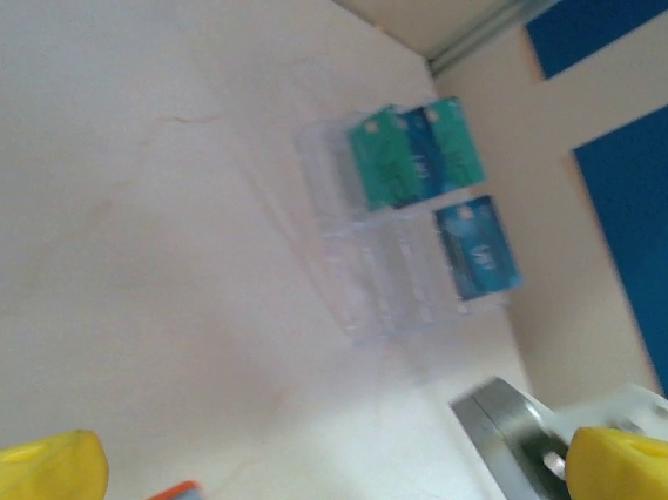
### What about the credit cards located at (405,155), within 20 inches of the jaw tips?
yes

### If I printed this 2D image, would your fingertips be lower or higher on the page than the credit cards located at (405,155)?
lower

